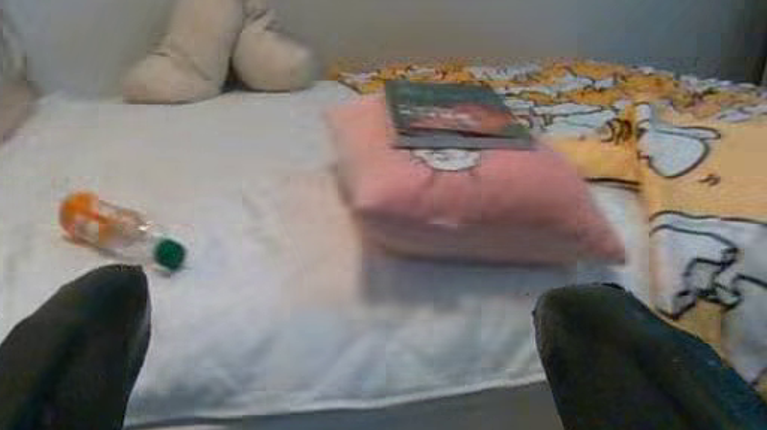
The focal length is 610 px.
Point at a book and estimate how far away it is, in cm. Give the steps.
Position in the image: (453, 109)
Edges: (389, 113), (519, 121)
Span in pixels = √((519 - 389)² + (121 - 113)²) = 130 px
Actual span ≈ 14.3 cm
Distance = focal length × actual span / span in pixels = 610 × 14.3 / 130 = 67.1 cm
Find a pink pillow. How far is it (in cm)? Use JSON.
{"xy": [470, 181], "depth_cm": 58.1}
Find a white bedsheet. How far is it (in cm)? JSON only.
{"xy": [262, 276], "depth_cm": 65.2}
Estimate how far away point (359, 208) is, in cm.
56.9
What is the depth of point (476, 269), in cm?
64.3
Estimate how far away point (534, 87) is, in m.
1.404
